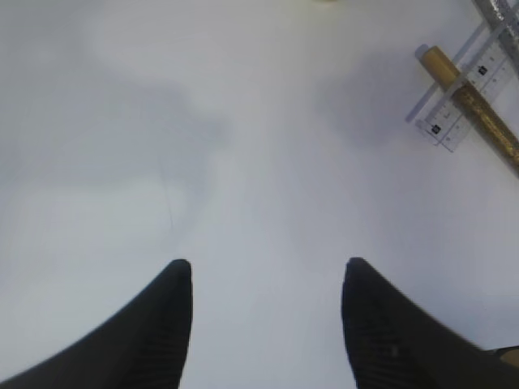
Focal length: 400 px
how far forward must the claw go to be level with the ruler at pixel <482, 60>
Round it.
About 7 inches.

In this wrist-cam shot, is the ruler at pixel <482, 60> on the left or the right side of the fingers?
Right.

